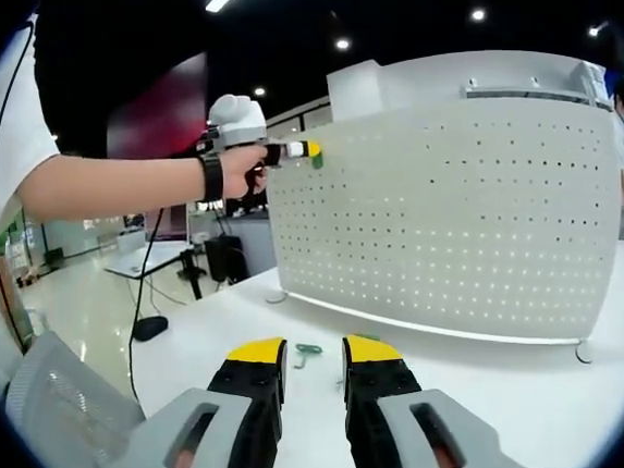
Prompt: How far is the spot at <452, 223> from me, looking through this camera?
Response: approx. 29.0 cm

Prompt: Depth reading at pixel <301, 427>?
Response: approx. 20.1 cm

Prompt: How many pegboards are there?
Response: There is one pegboard.

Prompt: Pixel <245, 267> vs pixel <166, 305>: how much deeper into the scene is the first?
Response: approx. 54.0 cm

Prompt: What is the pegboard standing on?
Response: It is standing on a white tabletop.

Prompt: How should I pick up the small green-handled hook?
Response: Grip it gently by its green handle.

